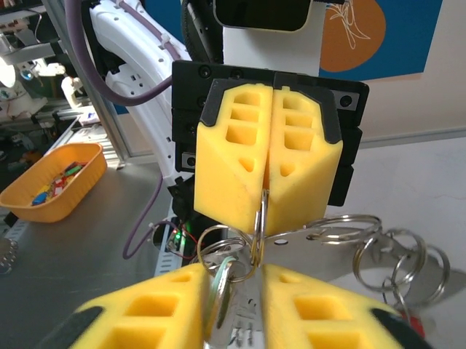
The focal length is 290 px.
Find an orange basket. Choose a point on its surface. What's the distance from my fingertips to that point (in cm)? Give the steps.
Where the fingertips would meet: pixel (235, 276), depth ≈ 9.4 cm
Orange basket: pixel (51, 181), depth ≈ 75.1 cm
Ahead = object depth - fingertip depth = 75.1 - 9.4 = 65.7 cm
Right of the fingertips ≈ -47.8 cm
Down from the fingertips ≈ -1.5 cm
Straight-line distance = √(ahead² + right² + down²) = √(65.7² + (-47.8)² + (-1.5)²) = 81.3 cm
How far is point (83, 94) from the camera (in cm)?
112.3
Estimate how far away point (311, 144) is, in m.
0.098
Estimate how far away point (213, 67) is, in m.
0.137
